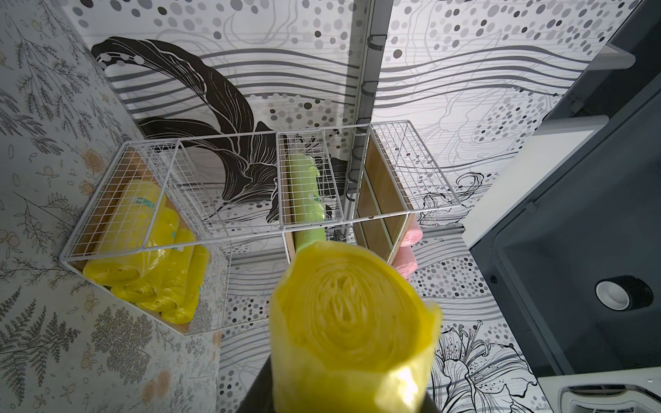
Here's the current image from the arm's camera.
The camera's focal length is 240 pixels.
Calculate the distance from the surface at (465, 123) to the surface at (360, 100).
Approximately 12.2 inches
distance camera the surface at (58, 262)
Approximately 10.2 inches
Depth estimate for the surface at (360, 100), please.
Approximately 18.0 inches
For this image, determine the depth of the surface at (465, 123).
Approximately 23.4 inches
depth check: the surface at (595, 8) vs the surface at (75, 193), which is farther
The surface at (595, 8)
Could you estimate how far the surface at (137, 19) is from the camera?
Approximately 13.6 inches
